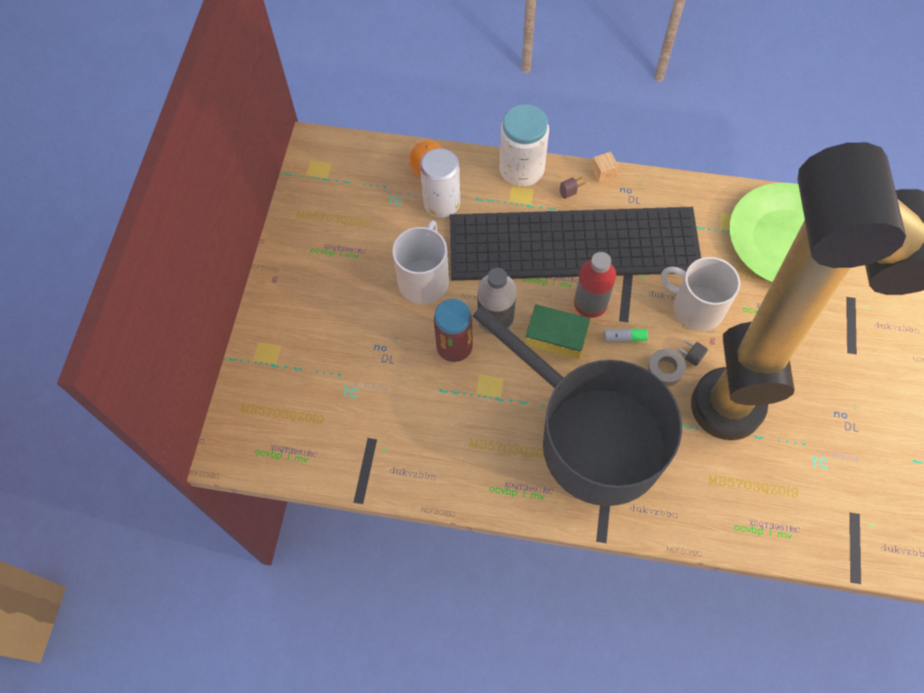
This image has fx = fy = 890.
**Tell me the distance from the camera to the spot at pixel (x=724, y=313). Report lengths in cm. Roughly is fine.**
145

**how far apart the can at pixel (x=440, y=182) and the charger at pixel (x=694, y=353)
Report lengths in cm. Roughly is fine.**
51

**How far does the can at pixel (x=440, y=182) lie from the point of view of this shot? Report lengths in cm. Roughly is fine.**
149

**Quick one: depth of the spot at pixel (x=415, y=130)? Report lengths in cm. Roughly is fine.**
247

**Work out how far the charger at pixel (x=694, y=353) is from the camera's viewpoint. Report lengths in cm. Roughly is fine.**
145

